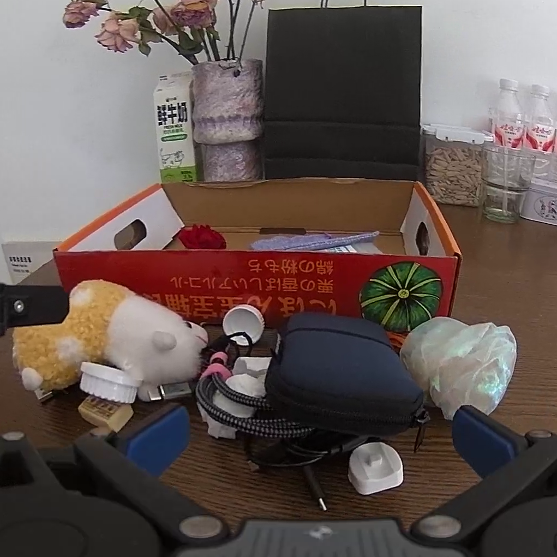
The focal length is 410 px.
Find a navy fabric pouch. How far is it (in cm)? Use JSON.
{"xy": [335, 374], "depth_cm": 17.6}
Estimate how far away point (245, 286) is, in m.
0.293
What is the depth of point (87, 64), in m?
0.699
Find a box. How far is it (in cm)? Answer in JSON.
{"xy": [144, 265], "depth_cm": 29.3}
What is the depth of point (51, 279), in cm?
41.5
